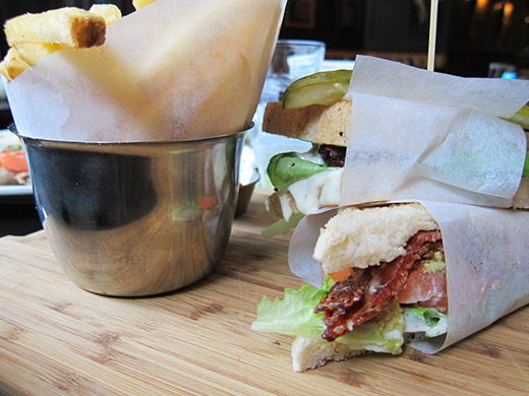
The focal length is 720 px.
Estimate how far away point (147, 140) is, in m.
0.30
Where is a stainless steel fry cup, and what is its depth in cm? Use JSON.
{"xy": [136, 210], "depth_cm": 30.7}
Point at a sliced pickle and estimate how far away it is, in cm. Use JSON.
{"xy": [317, 88], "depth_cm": 34.4}
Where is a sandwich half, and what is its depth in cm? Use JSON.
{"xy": [366, 286], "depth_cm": 30.3}
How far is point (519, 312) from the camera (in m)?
0.34
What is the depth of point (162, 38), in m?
0.29
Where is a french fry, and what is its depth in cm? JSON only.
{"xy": [57, 28], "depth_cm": 26.1}
